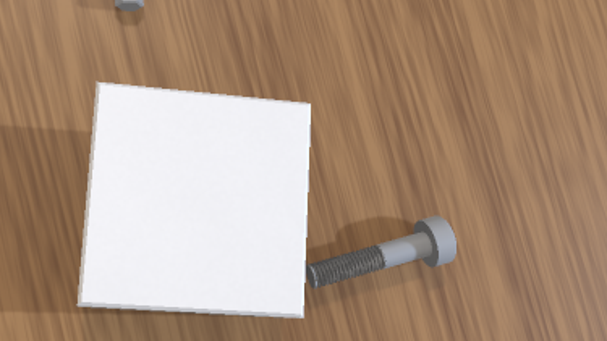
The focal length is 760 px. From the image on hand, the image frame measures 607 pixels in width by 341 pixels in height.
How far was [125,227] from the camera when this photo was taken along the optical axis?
10.8 centimetres

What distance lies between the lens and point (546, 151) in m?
0.167

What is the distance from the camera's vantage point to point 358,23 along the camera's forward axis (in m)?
0.161

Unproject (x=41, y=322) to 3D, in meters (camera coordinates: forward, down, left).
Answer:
(0.134, 0.028, 0.048)

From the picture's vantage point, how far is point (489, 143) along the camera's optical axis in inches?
6.46

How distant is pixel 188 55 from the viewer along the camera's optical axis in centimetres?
15.0

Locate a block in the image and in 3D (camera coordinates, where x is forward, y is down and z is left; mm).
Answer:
[196,202], at (112, 5, 16)

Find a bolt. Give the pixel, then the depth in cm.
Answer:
[387, 254], 14.6 cm

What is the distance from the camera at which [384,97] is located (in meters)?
0.160

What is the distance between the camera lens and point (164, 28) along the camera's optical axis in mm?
150

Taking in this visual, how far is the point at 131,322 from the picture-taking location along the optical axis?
138 mm
